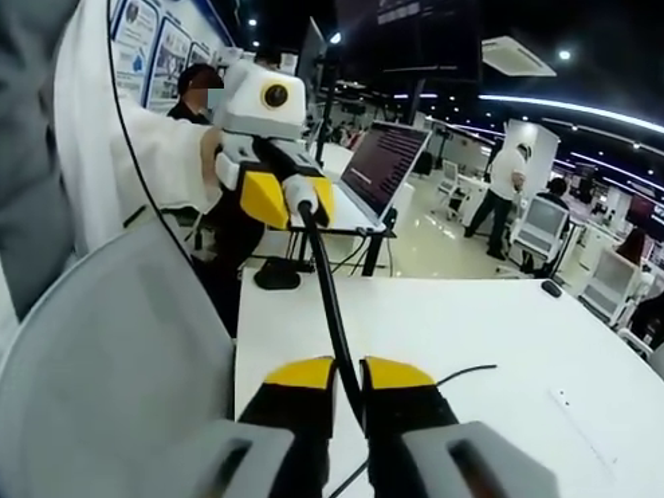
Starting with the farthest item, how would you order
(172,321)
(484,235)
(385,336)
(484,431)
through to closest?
(484,235) > (385,336) > (172,321) > (484,431)

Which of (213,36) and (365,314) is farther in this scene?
(213,36)

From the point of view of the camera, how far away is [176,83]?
7.252ft

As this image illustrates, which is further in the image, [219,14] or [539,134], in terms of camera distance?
[539,134]

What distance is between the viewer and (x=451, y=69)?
41.1 cm

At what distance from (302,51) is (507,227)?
3.24m

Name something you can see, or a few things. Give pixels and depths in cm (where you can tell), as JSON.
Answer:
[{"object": "cable", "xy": [330, 306]}, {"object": "gland", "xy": [303, 195], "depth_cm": 16.7}]

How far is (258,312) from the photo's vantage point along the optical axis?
0.52 m

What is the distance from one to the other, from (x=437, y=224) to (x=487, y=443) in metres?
4.16

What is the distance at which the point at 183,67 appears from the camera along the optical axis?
2.23 meters

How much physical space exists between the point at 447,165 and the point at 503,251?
184.5 centimetres

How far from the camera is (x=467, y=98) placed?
4.64 m

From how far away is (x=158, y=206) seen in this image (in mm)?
300

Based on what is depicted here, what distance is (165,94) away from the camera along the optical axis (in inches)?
81.18

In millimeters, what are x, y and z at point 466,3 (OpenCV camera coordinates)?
(221, -419, 301)

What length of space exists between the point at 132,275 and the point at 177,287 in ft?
0.28

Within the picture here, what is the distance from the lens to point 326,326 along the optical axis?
20.44 inches

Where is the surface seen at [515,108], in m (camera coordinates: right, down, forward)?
(3.849, -2.948, 4.472)
